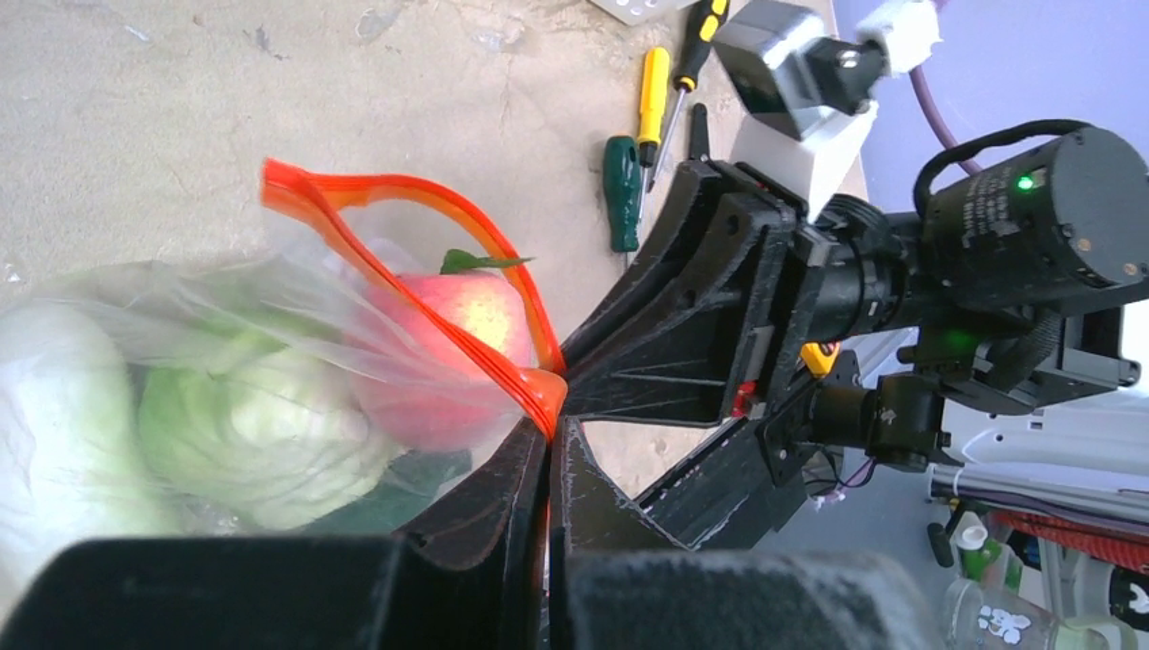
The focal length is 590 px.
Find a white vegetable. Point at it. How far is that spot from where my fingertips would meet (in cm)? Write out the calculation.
Where the fingertips would meet: pixel (553, 424), depth ≈ 14.8 cm
White vegetable: pixel (260, 440), depth ≈ 21.4 cm
Forward = object depth - fingertip depth = 21.4 - 14.8 = 6.6 cm
Right of the fingertips ≈ -11.1 cm
Down from the fingertips ≈ 1.7 cm
Distance = sqrt(forward^2 + right^2 + down^2) = sqrt(6.6^2 + (-11.1)^2 + 1.7^2) = 13.0 cm
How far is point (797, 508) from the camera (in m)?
0.610
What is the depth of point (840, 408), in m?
0.586
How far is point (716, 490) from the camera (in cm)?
52.9
